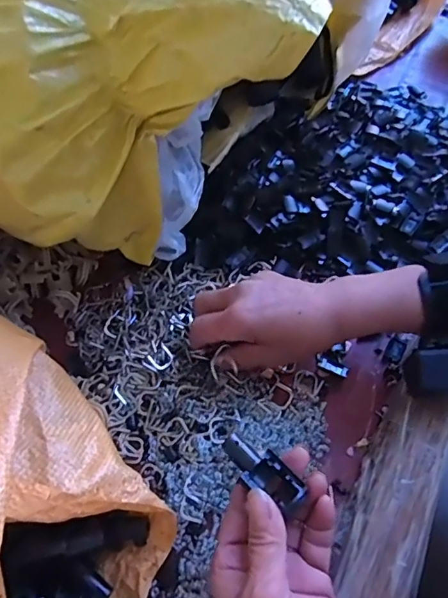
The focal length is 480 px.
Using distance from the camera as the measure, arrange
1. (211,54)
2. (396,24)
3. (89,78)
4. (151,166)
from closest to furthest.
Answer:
1. (211,54)
2. (89,78)
3. (151,166)
4. (396,24)

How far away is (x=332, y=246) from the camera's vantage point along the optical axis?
0.420m

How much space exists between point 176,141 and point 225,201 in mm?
90

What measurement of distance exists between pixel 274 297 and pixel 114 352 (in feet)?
0.448

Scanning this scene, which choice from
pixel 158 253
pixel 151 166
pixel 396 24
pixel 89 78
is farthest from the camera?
pixel 396 24

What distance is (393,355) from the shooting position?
1.261 ft

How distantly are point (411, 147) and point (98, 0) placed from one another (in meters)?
0.333

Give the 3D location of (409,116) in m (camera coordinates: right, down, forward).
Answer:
(0.192, -0.189, 0.495)

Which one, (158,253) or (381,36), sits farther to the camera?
(381,36)

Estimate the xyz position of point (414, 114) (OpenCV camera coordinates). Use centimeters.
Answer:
(20.0, -19.3, 50.0)

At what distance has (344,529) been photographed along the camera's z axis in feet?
1.049

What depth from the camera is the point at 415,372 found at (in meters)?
0.324

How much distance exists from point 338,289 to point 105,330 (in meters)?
0.186

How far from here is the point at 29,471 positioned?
0.273 m

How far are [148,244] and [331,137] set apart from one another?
8.46 inches

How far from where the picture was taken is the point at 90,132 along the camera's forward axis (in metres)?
0.277

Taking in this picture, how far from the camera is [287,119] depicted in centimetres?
48.6

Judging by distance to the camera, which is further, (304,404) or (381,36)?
(381,36)

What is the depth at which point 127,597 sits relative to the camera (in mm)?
301

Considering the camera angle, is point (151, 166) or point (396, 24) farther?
point (396, 24)

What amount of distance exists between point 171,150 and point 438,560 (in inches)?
16.04

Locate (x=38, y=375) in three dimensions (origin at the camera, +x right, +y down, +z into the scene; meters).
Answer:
(-0.117, 0.048, 0.300)

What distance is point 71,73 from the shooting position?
255 mm
